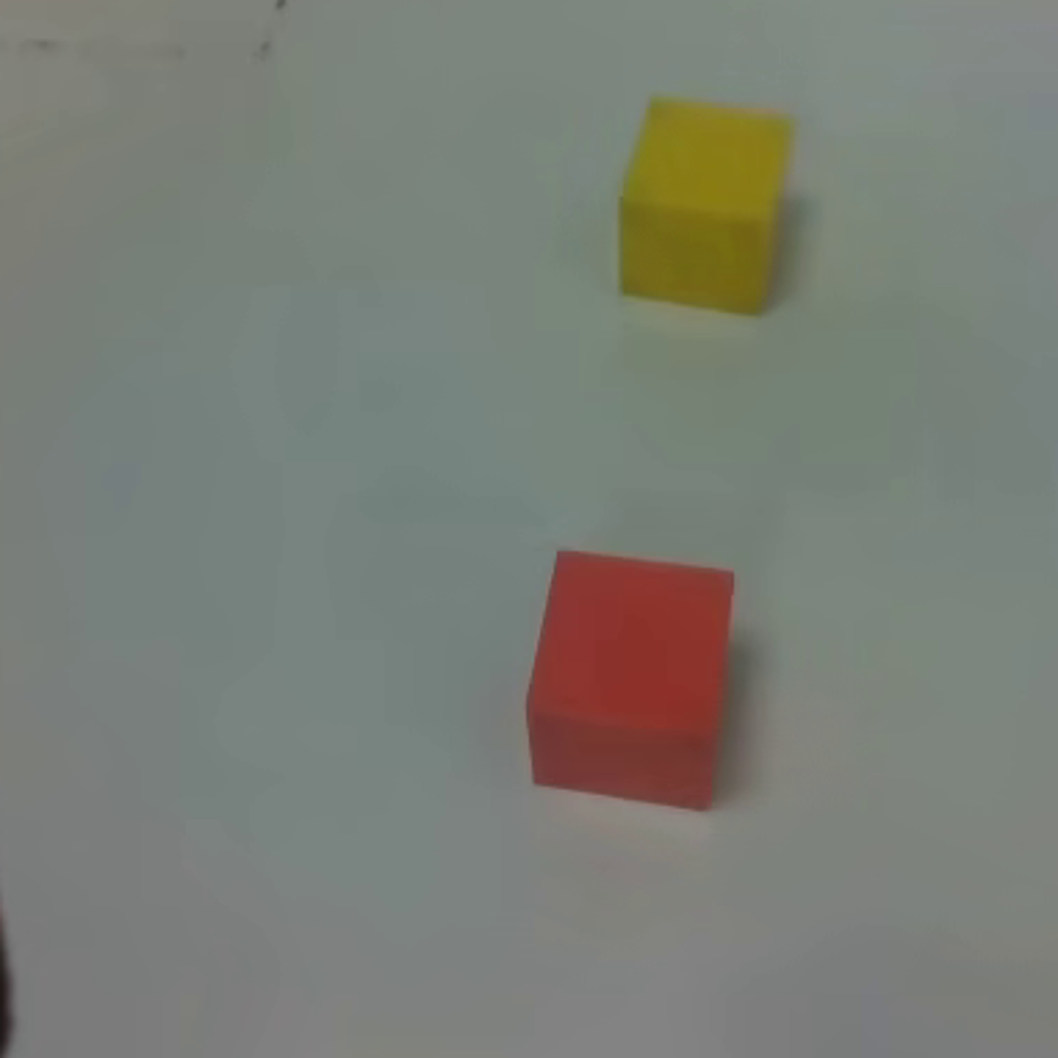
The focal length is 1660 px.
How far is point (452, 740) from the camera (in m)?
0.387
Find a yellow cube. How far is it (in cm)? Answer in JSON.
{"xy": [702, 206], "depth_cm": 43.9}
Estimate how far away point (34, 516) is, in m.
0.431
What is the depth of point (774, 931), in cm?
35.6
